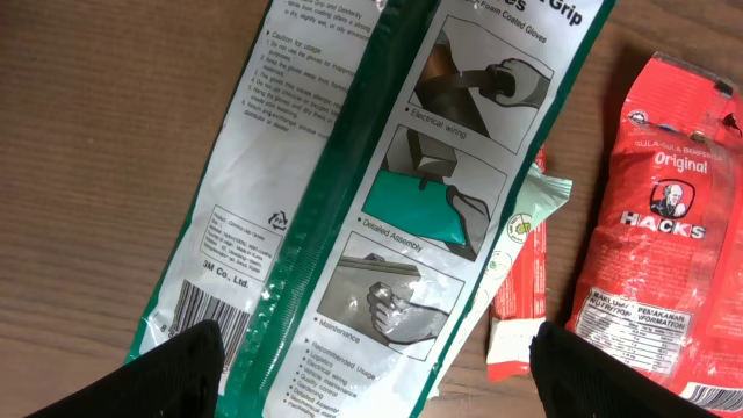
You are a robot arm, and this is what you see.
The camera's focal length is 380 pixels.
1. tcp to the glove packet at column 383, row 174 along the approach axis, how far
7 cm.
